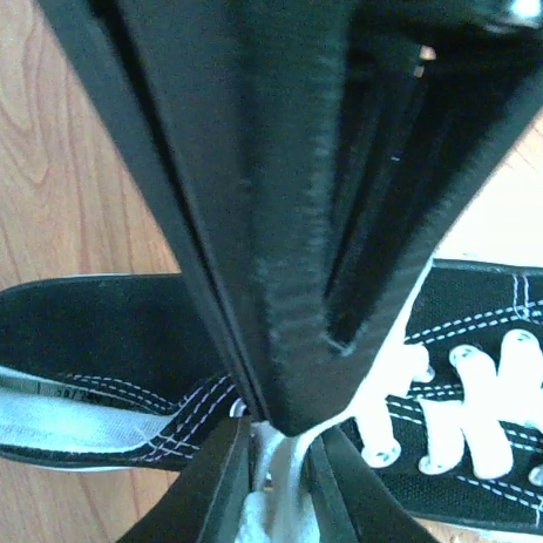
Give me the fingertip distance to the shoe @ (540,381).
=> 7.8 centimeters
